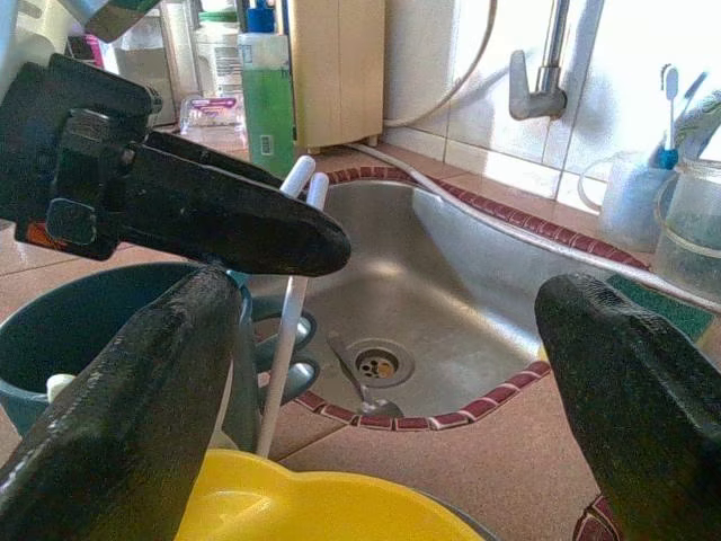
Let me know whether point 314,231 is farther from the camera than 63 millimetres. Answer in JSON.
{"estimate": true}
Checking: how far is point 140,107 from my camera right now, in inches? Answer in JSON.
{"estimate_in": 5.2}
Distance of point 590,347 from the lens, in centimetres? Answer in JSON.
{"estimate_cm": 7.8}
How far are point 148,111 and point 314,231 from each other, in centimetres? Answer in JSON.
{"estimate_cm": 6.1}
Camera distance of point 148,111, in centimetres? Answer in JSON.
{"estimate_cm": 13.5}
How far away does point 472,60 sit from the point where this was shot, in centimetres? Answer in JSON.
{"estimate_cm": 56.4}
